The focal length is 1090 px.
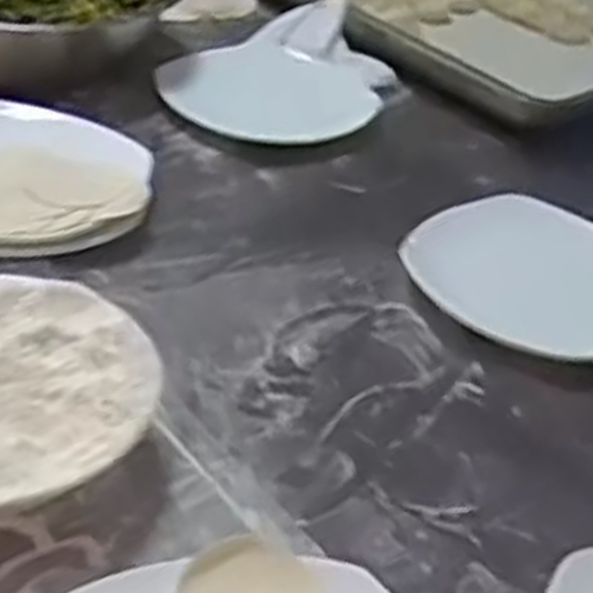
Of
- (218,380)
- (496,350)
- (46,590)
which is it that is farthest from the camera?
(496,350)

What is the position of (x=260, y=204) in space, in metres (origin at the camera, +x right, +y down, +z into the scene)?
(-0.028, -0.071, 0.834)

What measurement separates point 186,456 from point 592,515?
22.9 cm

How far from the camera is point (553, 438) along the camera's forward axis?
66.3 centimetres

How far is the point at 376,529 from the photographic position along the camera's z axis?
0.580m

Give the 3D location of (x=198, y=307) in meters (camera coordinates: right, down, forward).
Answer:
(-0.064, 0.007, 0.718)

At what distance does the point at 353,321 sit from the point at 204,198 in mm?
176

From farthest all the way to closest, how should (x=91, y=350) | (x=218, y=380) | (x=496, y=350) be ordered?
(x=496, y=350), (x=218, y=380), (x=91, y=350)

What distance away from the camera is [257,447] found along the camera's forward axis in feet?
2.031

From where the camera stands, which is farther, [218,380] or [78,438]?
[218,380]

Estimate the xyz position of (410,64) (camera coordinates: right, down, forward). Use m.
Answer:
(0.112, -0.228, 1.057)

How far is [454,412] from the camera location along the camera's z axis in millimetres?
668

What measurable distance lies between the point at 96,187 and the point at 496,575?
38.7cm

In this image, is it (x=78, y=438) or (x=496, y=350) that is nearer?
(x=78, y=438)

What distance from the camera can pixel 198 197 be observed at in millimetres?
838

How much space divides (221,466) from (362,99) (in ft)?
1.567

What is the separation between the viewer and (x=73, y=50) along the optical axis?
924mm

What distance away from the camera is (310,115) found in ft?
3.139

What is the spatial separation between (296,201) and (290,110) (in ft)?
0.481

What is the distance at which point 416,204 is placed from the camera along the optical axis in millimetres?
904

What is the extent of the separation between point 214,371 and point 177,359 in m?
0.024

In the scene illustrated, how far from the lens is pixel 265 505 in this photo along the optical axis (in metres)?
0.580

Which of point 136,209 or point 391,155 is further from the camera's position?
point 391,155
